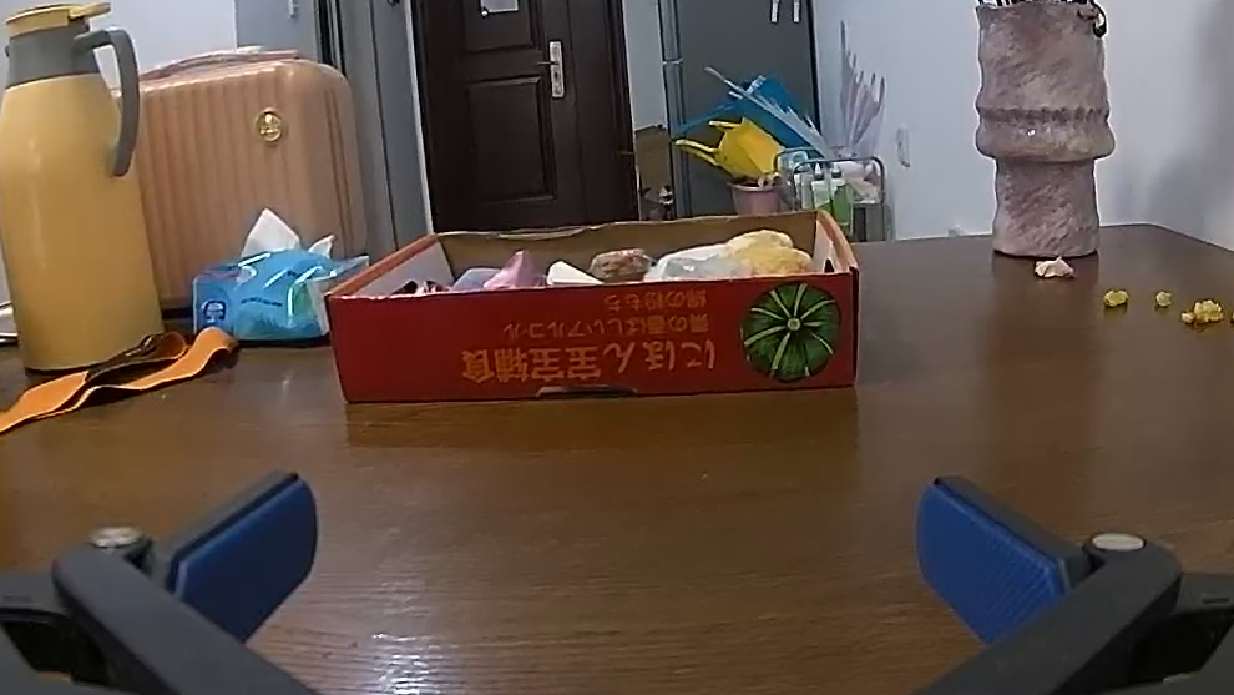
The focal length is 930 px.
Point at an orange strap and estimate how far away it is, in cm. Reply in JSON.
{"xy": [90, 388], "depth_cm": 61.0}
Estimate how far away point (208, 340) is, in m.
0.695
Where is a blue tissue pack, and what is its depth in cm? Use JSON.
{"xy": [271, 295], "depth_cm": 72.1}
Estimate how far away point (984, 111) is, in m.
0.824
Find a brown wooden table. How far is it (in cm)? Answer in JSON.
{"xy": [620, 488], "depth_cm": 43.0}
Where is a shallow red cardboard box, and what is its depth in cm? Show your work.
Position in the image: (595, 351)
Edge pixels: (328, 318), (859, 299)
Apparent size = √((859 - 328)² + (318 - 299)²) = 531 px
True size ≈ 32.2 cm
Depth = focal length · true size / apparent size = 930 · 32.2 / 531 = 56.4 cm
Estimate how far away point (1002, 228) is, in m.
0.833
